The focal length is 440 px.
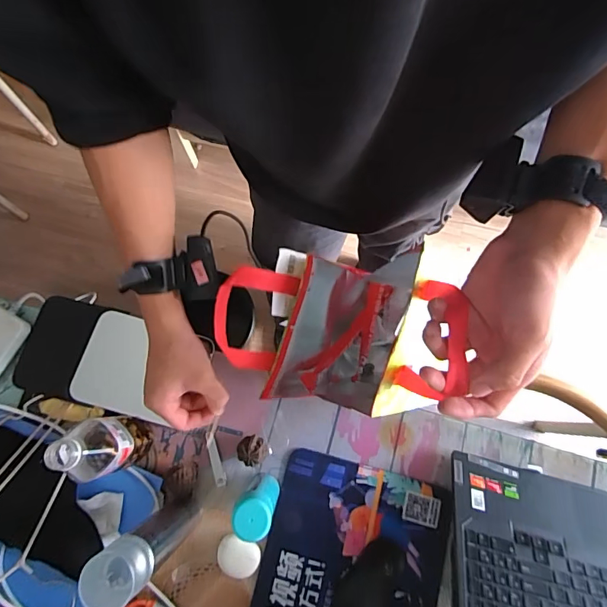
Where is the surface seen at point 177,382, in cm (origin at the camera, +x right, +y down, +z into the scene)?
(-13.5, 8.4, 47.2)

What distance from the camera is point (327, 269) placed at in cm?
57.8

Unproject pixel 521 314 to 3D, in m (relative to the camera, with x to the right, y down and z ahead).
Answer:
(0.152, 0.007, 0.312)

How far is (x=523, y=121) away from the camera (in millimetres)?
330

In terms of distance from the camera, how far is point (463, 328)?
374 millimetres

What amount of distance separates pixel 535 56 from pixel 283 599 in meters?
0.688

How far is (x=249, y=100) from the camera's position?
292 mm

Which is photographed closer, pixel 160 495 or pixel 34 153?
pixel 160 495

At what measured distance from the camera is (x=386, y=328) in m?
0.747

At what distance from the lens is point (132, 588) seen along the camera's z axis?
409mm

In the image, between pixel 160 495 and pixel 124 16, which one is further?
pixel 160 495

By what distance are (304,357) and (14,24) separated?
1.480 ft

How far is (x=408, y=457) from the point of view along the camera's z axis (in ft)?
2.193

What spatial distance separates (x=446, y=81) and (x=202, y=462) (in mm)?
593

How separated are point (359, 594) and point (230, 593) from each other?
0.179 meters

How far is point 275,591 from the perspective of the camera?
2.063ft

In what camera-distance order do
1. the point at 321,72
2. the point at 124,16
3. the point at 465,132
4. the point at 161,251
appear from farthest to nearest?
the point at 161,251
the point at 465,132
the point at 321,72
the point at 124,16

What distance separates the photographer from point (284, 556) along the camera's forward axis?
2.095 feet

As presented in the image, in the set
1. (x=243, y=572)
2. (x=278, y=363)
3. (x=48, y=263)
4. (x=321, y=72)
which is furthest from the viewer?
(x=48, y=263)

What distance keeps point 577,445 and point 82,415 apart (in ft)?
2.984

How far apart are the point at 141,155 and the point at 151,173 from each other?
0.020 m

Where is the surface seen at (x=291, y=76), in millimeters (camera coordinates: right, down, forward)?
(-7, -139, 264)

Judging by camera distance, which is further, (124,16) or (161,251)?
(161,251)
